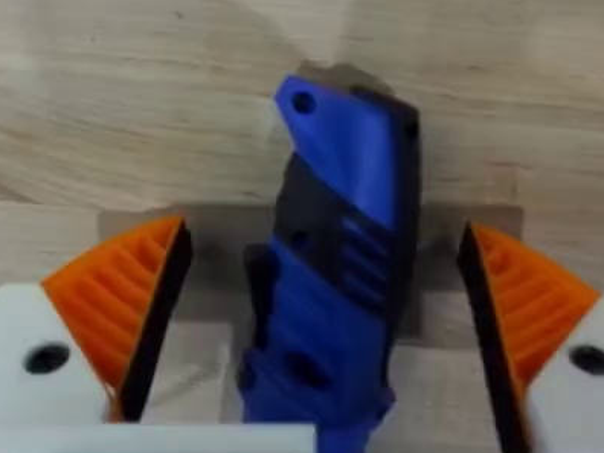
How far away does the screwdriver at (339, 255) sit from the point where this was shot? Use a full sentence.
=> The range from the camera to the screwdriver at (339, 255) is 17.0 centimeters.
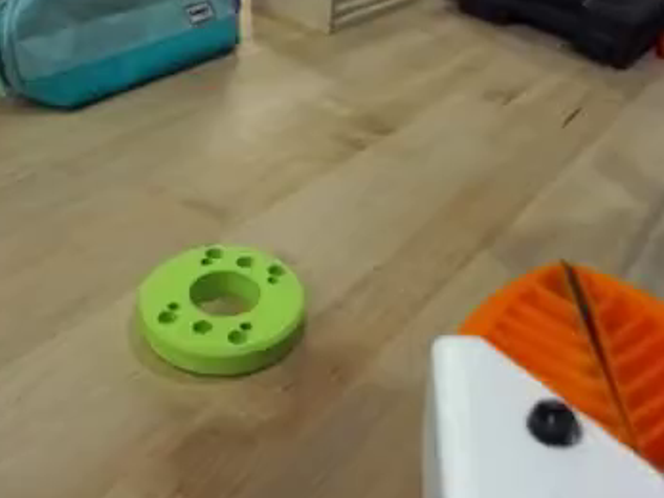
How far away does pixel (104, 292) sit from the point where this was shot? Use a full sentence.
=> The range from the camera to pixel (104, 292) is 41.3 centimeters.
